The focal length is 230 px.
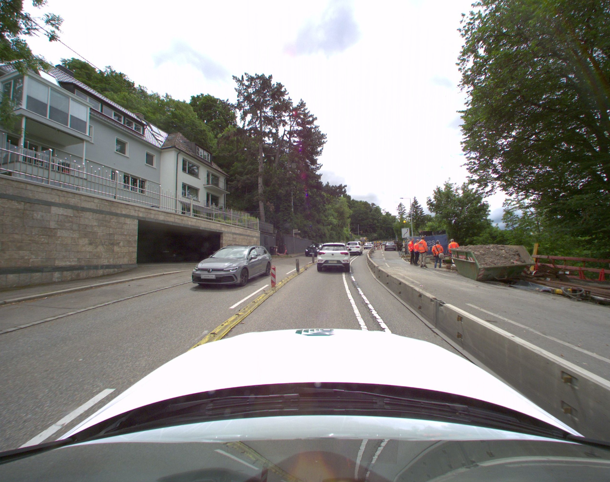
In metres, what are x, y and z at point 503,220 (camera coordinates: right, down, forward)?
(14.27, -1.41, 16.36)

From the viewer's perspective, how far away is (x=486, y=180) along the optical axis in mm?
16130

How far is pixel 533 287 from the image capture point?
7854mm

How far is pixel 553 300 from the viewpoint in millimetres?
6164

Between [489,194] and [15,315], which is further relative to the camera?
[489,194]

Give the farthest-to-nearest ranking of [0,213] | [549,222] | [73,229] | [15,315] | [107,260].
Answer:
[549,222] > [107,260] > [73,229] > [0,213] > [15,315]

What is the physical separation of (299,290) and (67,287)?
23.1ft

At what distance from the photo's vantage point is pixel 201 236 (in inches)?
826

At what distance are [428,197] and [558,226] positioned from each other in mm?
15527

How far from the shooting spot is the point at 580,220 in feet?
29.6

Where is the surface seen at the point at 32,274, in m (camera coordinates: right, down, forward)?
(-8.66, 1.05, 7.69)

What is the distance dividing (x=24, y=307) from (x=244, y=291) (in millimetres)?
4917

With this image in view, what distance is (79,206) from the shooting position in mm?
9031

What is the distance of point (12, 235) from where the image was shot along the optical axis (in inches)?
291

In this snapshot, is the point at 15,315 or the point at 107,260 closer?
the point at 15,315

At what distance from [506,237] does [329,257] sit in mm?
14552

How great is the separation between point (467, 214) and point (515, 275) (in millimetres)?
16491

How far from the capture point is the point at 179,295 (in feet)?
22.8

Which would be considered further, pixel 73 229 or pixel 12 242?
pixel 73 229

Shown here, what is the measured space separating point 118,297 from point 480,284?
1181 centimetres

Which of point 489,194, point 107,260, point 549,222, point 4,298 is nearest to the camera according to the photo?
point 4,298

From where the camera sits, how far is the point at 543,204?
11.2 m

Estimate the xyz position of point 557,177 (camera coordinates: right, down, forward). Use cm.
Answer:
(1229, -304, 1102)
